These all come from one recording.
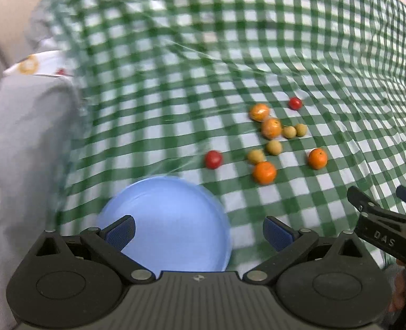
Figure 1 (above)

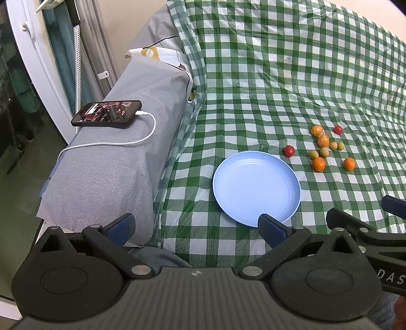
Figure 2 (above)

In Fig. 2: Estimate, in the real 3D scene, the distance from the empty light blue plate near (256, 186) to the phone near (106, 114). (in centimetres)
35.5 cm

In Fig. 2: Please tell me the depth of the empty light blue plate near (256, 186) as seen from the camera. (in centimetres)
40.5 cm

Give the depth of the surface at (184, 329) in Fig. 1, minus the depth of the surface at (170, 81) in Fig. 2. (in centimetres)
-43.0 cm

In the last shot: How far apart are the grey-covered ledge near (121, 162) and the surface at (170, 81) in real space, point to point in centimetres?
28.5 cm

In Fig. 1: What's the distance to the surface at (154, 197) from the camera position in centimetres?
29.7 cm

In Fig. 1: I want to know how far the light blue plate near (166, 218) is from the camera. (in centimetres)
28.1 cm

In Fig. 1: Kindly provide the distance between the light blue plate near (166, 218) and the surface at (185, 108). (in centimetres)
24.2 cm

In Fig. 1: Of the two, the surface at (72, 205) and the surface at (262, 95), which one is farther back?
The surface at (262, 95)

